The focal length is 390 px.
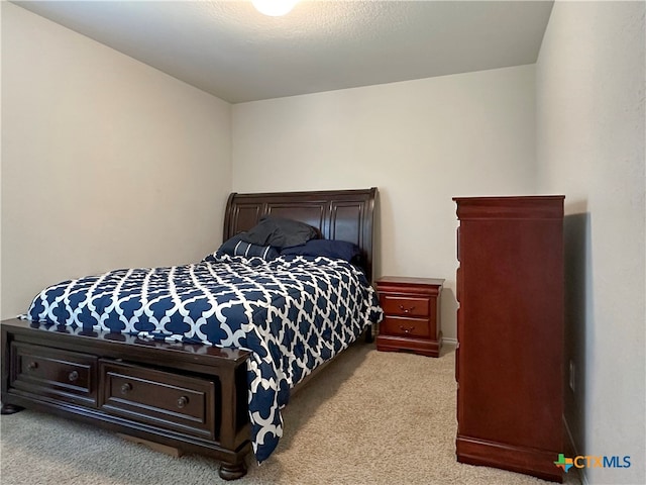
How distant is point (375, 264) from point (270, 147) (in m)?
1.74

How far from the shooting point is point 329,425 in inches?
80.8

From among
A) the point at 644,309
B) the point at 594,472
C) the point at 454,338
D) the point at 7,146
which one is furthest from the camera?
the point at 454,338

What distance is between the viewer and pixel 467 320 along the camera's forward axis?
5.62ft

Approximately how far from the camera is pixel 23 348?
211cm

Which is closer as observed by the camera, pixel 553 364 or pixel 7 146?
pixel 553 364

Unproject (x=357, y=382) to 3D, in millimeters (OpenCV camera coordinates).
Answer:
(237, 953, 2629)

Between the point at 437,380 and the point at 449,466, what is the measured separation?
0.99 metres

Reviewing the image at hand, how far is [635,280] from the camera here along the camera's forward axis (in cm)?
110

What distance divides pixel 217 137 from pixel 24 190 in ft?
6.81

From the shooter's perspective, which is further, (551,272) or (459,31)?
(459,31)

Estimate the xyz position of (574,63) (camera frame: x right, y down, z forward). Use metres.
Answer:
(1.20, -0.86, 1.85)

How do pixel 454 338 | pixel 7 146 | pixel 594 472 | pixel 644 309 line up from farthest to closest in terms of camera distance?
1. pixel 454 338
2. pixel 7 146
3. pixel 594 472
4. pixel 644 309

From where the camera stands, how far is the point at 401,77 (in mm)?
3574

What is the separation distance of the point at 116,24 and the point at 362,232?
248 cm

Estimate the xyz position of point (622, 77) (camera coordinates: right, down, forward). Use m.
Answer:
(0.93, -0.51, 1.20)

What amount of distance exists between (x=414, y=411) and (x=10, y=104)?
302 centimetres

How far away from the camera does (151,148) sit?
132 inches

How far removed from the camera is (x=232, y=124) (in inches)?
174

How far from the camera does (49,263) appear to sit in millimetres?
2557

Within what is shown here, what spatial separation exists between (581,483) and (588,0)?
1.97 m

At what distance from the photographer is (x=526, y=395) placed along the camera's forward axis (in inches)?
64.1

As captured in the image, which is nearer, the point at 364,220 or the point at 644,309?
the point at 644,309
